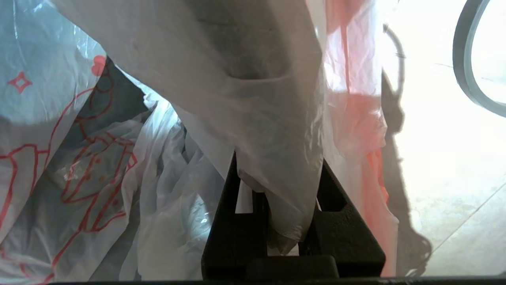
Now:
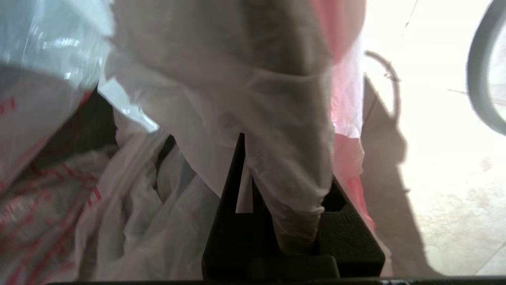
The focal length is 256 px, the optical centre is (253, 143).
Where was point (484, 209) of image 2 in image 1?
[463, 179]
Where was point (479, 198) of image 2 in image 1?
[459, 170]
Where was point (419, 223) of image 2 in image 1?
[405, 191]
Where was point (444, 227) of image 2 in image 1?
[428, 195]
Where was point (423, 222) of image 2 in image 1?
[409, 190]
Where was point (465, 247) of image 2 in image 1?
[445, 213]
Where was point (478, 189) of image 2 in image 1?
[459, 161]
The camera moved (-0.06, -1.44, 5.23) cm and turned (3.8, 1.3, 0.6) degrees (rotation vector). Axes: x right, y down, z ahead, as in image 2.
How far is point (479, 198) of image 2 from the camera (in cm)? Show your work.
In image 1: (459, 170)
Lens distortion: small
Corrected for the turn = (459, 170) rotated by (-3.8, -1.3, -0.6) degrees = (452, 185)
Shift in x = 452 - 479 = -27 px
Pixels from centre = 452 - 253 = 199 px
Depth = (focal length * move right - pixels from centre * move ahead) / shift = (256 * (-0.06) - 199 * 5.23) / (-27) = (-15.36 - 1040.77) / (-27) = -1056.13 / (-27) = 39.1 cm
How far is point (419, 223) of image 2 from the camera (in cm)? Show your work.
In image 1: (405, 191)
Lens distortion: small
Corrected for the turn = (405, 191) rotated by (-3.8, -1.3, -0.6) degrees = (400, 206)
Shift in x = 400 - 419 = -19 px
Pixels from centre = 400 - 253 = 147 px
Depth = (focal length * move right - pixels from centre * move ahead) / shift = (256 * (-0.06) - 147 * 5.23) / (-19) = (-15.36 - 768.81) / (-19) = -784.17 / (-19) = 41.3 cm
